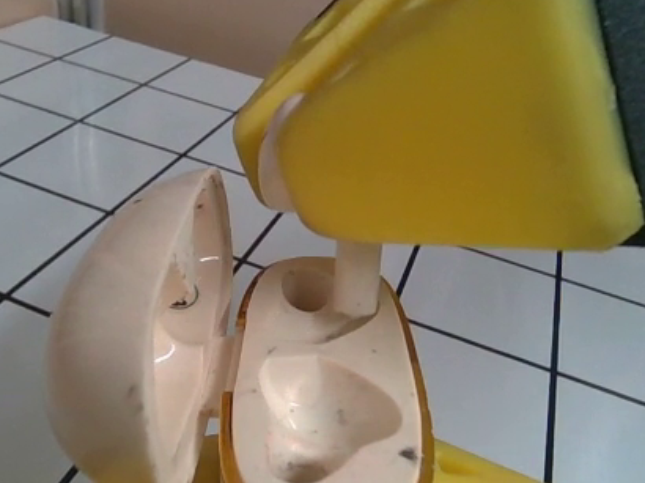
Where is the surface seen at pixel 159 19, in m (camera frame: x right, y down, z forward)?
(-0.193, -0.263, 0.733)

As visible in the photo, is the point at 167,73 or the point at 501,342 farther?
the point at 167,73

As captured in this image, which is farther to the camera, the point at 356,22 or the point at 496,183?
the point at 356,22

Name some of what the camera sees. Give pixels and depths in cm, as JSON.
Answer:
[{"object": "charging case", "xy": [328, 417], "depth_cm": 7.2}, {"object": "small cream-white plastic earbud", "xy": [353, 279], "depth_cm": 8.9}]

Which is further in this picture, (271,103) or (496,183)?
(271,103)

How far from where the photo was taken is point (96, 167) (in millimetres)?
463

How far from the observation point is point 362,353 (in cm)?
7.8

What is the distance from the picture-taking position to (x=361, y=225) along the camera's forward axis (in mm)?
77

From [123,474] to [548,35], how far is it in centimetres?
5.7

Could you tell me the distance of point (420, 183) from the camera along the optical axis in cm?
7.2

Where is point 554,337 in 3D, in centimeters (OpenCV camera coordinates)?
(14.5, 6.0, 39.2)

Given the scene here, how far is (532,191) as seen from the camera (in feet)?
0.22

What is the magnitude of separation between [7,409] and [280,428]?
0.26 m

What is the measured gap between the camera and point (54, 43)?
2.124 ft

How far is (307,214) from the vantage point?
0.08 metres

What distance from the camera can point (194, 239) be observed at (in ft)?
0.29

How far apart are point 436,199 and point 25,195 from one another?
0.41 meters

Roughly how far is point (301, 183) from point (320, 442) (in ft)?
0.10
